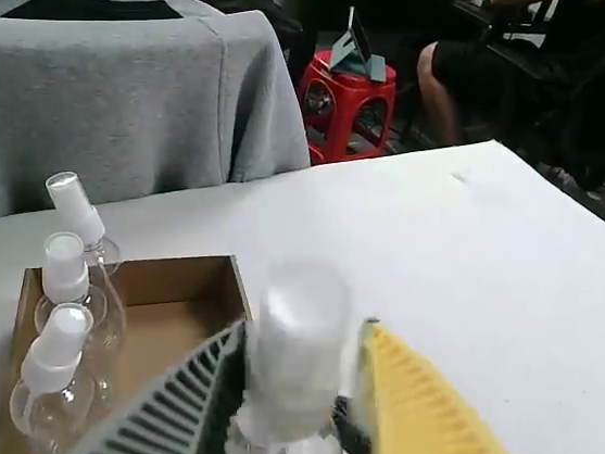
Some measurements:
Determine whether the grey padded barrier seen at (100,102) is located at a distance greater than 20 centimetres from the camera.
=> Yes.
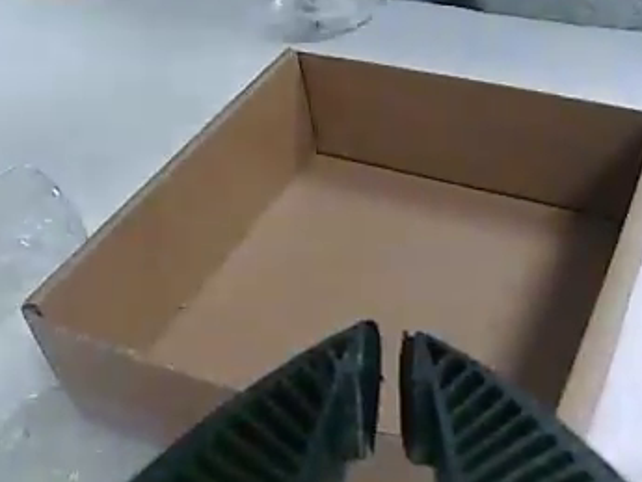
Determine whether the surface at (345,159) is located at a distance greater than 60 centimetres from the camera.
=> No.
